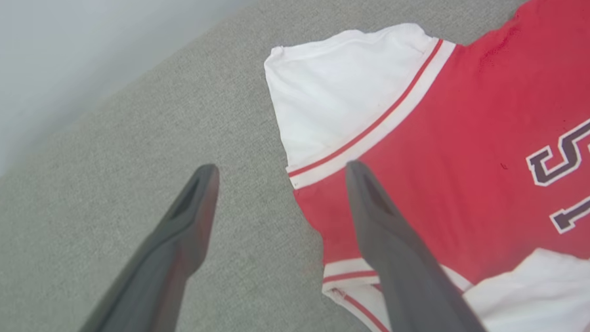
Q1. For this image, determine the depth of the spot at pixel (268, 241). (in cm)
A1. roughly 25 centimeters

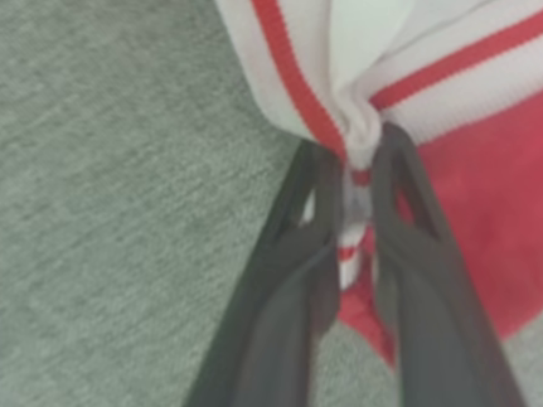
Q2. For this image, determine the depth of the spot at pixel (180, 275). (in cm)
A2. roughly 12 centimeters

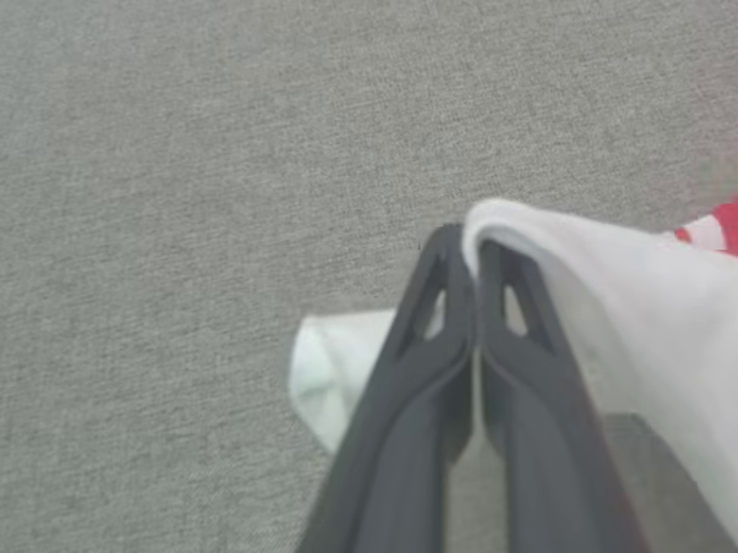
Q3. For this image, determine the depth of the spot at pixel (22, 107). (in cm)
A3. roughly 30 centimeters

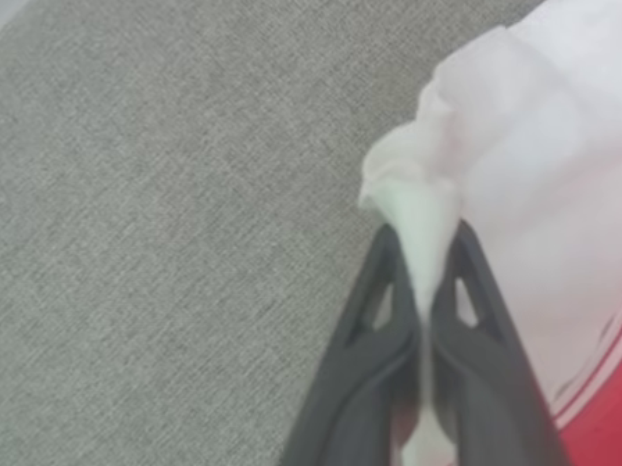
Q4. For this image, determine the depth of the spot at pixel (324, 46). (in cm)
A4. roughly 23 centimeters

